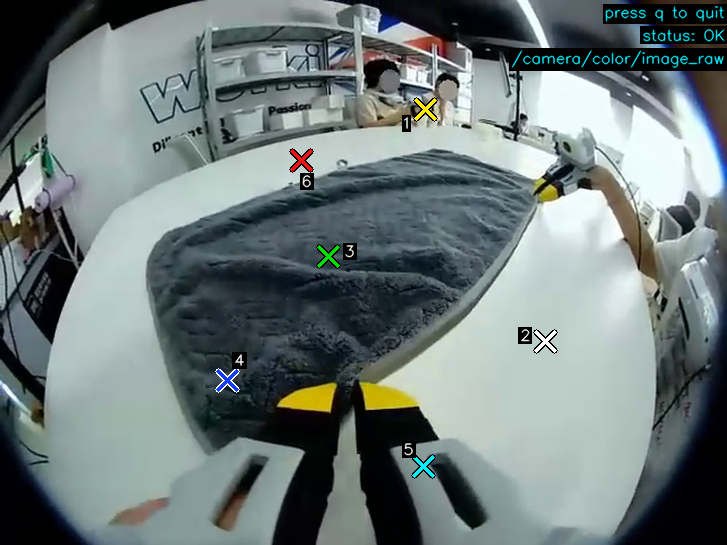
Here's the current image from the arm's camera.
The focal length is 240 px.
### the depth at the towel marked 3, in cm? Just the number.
20.2

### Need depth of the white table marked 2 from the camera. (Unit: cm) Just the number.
13.2

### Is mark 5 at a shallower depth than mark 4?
Yep

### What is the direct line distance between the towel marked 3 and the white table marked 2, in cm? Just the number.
19.0

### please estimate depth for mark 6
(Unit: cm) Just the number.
53.3

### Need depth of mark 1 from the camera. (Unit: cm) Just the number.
118.9

